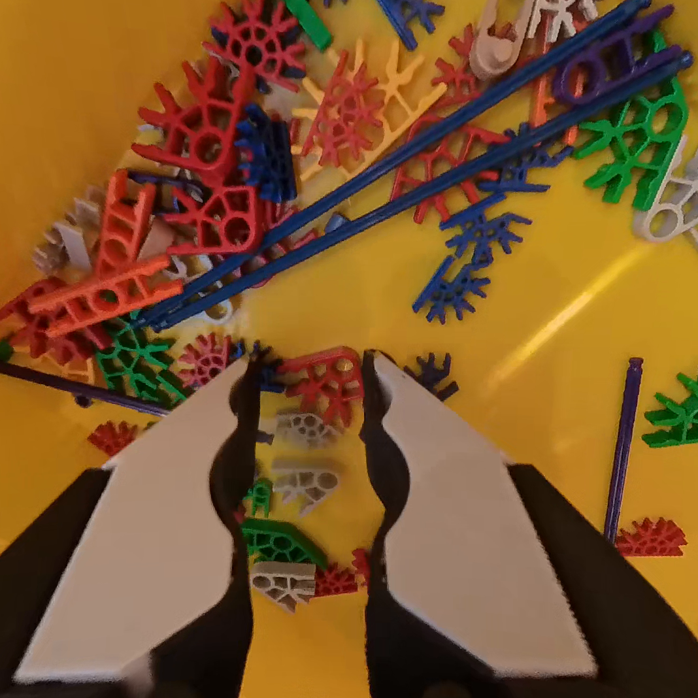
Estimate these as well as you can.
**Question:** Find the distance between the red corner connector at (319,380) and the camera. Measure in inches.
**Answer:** around 6.2 inches

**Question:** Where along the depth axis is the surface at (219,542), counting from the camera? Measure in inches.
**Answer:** around 3.0 inches

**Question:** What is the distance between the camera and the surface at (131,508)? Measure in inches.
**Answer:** around 3.2 inches

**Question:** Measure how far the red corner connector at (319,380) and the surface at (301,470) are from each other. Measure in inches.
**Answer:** around 1.2 inches

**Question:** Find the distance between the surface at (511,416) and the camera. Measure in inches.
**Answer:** around 6.4 inches

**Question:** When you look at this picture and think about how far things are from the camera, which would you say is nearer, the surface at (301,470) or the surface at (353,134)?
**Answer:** the surface at (353,134)

